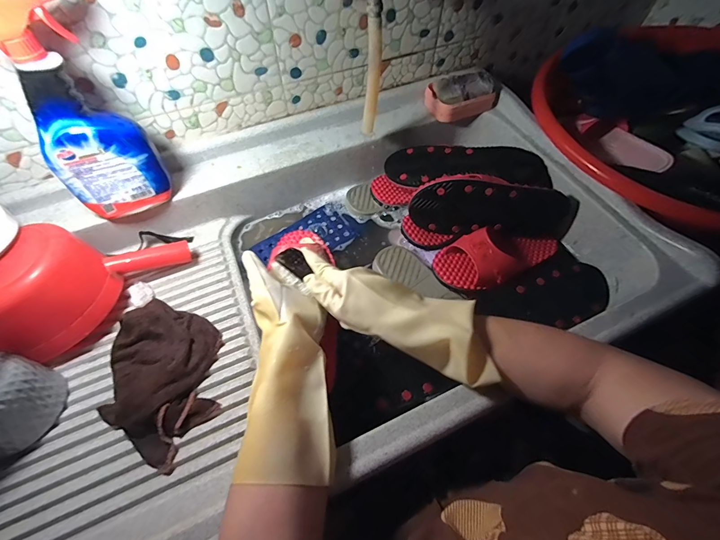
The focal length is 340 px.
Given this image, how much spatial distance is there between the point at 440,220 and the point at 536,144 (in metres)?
0.23

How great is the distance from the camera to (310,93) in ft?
1.97

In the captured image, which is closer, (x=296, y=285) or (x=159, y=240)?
(x=296, y=285)

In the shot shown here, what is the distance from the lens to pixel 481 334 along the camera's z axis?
0.36 meters

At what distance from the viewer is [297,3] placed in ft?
1.60

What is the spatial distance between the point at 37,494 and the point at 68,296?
0.720 feet

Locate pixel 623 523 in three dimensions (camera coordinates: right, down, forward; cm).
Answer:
(16.2, 15.6, 20.9)

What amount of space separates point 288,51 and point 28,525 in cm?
66.6

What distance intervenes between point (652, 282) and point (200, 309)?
0.64 metres

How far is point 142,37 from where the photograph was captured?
44.2 cm

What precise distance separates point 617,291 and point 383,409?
0.41 m

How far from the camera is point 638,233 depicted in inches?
20.02

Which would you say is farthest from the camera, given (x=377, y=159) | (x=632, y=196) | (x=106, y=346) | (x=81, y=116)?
(x=377, y=159)

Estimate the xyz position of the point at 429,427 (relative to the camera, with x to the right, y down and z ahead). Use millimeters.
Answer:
(75, 169, 366)

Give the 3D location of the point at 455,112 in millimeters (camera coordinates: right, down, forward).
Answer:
(178, -294, 637)

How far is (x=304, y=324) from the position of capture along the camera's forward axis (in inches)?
15.42

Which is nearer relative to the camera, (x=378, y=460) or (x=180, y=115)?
(x=378, y=460)

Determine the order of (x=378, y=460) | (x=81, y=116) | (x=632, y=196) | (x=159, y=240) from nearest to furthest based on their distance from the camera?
(x=378, y=460), (x=81, y=116), (x=632, y=196), (x=159, y=240)

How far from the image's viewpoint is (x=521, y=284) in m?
0.54

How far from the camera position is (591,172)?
546mm

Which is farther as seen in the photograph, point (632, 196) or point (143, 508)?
point (632, 196)

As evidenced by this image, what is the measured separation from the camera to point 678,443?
0.24 metres

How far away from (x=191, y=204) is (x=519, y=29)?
0.71 meters
